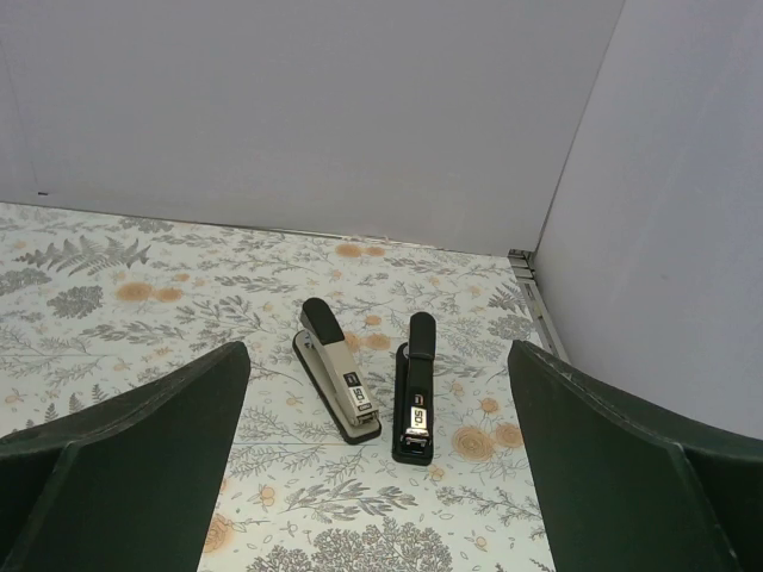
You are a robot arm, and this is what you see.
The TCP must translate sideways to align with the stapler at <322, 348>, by 5.8 centimeters left.
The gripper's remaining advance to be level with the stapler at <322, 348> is 17.1 centimeters.
